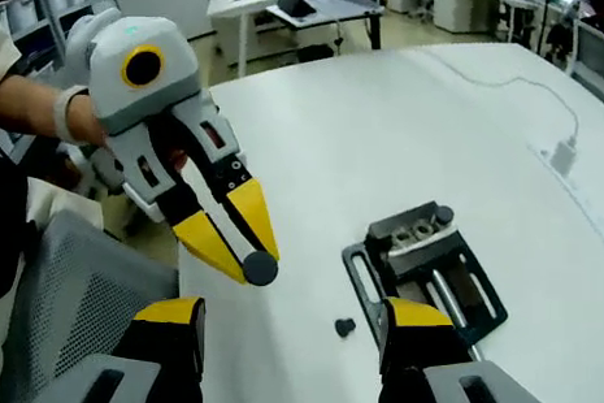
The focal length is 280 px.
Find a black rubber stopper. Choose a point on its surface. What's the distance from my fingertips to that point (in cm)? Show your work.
Where the fingertips would meet: at (293, 296), depth ≈ 12.5 cm
Black rubber stopper: at (260, 267), depth ≈ 13.3 cm
Forward = object depth - fingertip depth = 13.3 - 12.5 = 0.8 cm
Right of the fingertips ≈ -1.6 cm
Down from the fingertips ≈ -1.3 cm
Total distance = sqrt(forward^2 + right^2 + down^2) = sqrt(0.8^2 + (-1.6)^2 + (-1.3)^2) = 2.2 cm
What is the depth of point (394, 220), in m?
0.25
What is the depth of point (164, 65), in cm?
14.6
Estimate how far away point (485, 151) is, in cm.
34.7
